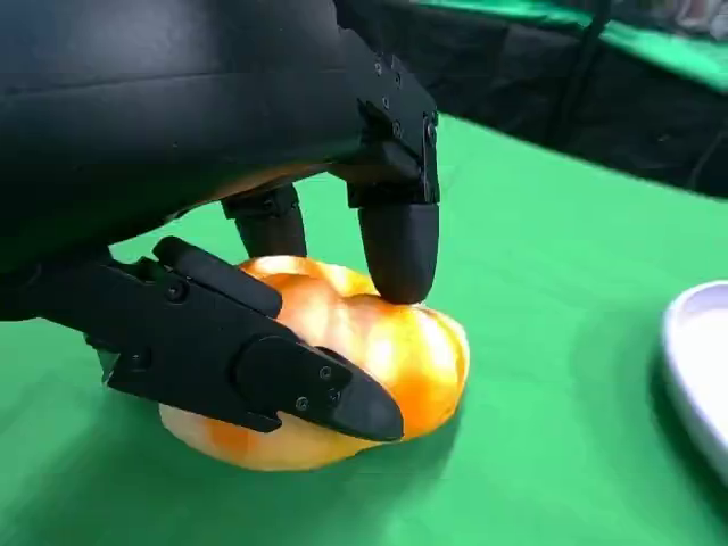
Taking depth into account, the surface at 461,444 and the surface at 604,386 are 8 cm apart.
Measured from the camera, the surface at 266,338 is 9 cm away.
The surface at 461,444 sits 17 cm from the camera.
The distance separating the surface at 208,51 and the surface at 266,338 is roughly 5 cm.
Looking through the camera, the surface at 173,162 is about 6 cm away.
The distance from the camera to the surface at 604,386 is 20 cm.
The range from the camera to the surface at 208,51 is 6 cm.
